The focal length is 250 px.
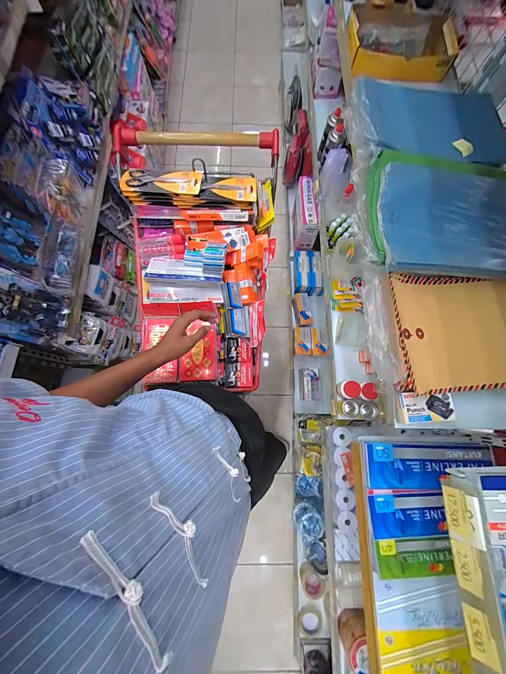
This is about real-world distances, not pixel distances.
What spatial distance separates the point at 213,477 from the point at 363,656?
0.903 m

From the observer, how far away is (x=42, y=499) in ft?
0.564

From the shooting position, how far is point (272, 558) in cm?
125.7

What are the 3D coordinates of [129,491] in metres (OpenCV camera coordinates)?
(-0.109, 0.137, 0.222)

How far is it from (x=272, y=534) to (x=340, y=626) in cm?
51.9

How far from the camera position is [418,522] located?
59.6 cm

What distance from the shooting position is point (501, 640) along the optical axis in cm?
27.8

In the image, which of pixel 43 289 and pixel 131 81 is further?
pixel 131 81

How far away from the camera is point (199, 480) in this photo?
0.978 ft

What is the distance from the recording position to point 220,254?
2.049ft

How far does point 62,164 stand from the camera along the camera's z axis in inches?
32.34

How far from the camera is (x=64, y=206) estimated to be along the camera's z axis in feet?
2.620

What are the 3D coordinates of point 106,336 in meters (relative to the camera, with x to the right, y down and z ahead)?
(-0.610, -0.001, 1.047)

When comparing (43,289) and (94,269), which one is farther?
(94,269)

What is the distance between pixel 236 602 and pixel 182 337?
4.913 ft

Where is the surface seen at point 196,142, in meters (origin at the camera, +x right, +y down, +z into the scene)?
(-0.153, -0.527, 0.680)

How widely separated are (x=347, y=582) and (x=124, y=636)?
0.990m

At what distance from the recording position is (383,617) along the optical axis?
0.558m

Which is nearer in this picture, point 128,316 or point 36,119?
point 36,119

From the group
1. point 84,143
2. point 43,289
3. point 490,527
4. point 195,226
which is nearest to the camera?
point 490,527

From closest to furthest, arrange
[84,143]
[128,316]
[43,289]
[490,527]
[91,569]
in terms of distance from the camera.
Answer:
[91,569]
[490,527]
[43,289]
[84,143]
[128,316]

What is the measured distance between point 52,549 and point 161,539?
0.081m

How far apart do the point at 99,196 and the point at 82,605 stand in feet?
4.273
